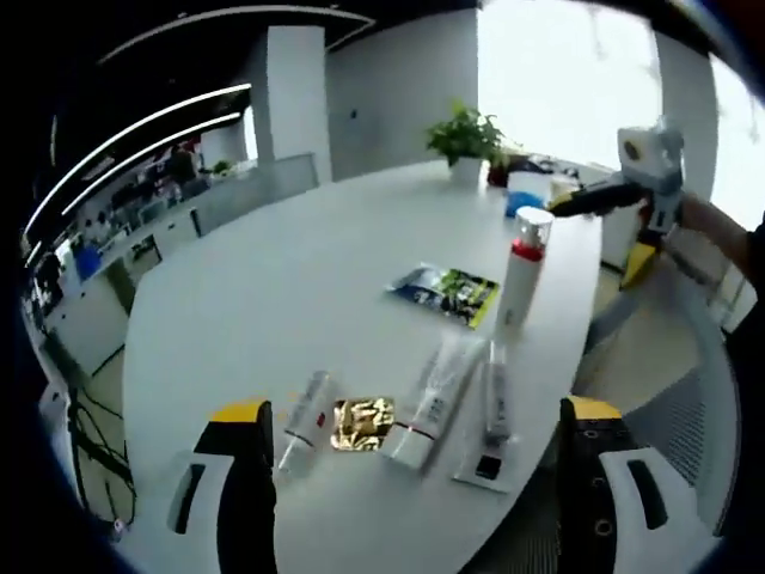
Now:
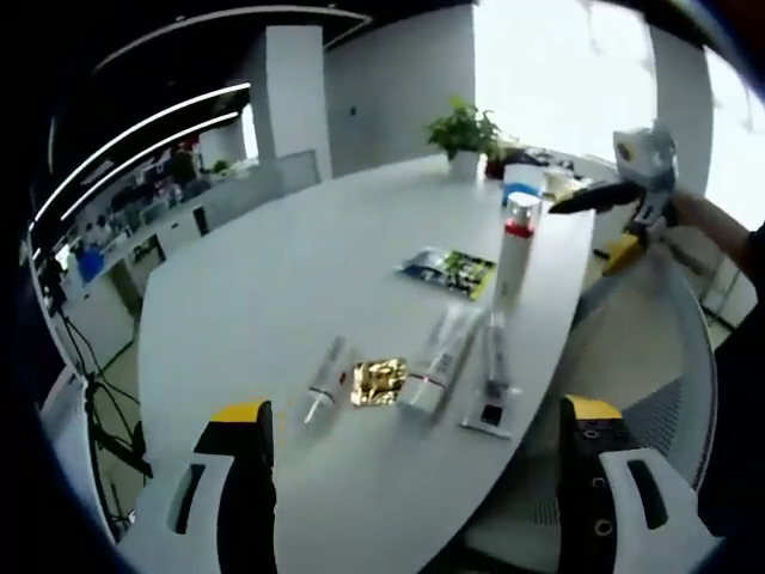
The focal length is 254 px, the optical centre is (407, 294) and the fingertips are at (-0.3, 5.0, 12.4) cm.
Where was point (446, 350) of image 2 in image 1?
[438, 393]
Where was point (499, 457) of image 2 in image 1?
[494, 514]
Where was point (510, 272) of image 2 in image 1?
[516, 298]
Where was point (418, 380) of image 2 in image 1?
[404, 430]
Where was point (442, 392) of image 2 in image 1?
[432, 444]
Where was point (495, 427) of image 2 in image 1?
[492, 481]
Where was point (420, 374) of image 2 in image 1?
[405, 423]
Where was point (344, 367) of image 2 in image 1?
[323, 407]
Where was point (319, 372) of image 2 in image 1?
[294, 414]
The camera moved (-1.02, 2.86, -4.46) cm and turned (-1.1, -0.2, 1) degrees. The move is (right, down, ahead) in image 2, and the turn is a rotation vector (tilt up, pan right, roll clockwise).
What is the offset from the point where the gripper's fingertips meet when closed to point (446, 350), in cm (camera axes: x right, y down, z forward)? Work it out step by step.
Match in image 1: (438, 393)
Lens distortion: too large to triangulate
Depth by eye: about 28.2 cm
Right of the camera: about 4.5 cm
Down from the camera: about 6.3 cm
From the fingertips = (right, down, depth) - fingertips = (4.5, 6.3, 28.2) - (-0.3, 5.0, 12.4) = (4.8, 1.3, 15.8) cm
If I closed now, would that point be between the fingertips? no
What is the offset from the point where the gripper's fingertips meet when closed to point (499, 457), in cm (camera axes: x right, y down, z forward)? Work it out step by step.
Match in image 1: (494, 514)
Lens distortion: too large to triangulate
Depth by eye: about 20.0 cm
Right of the camera: about 9.0 cm
Down from the camera: about 15.9 cm
From the fingertips = (right, down, depth) - fingertips = (9.0, 15.9, 20.0) - (-0.3, 5.0, 12.4) = (9.3, 10.9, 7.6) cm
If I closed now, would that point be between the fingertips? no
